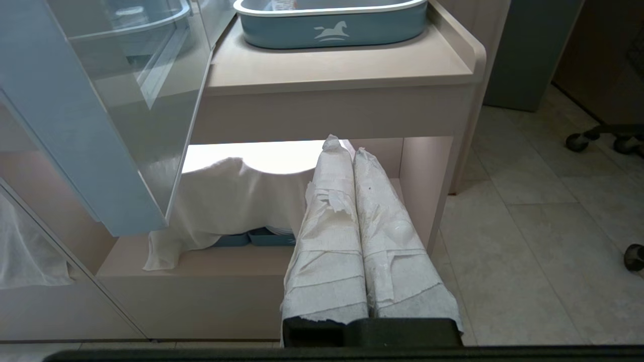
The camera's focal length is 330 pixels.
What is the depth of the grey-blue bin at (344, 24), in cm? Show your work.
True span ≈ 31.3 cm
Opposite edges: (241, 24), (425, 24)
Apparent span = 425 − 241 = 184 px
Distance from the camera = focal length × true span ÷ apparent span = 330 × 31.3 ÷ 184 = 56.1 cm
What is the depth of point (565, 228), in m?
1.33
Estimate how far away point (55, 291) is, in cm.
86.5
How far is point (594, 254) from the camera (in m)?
1.25
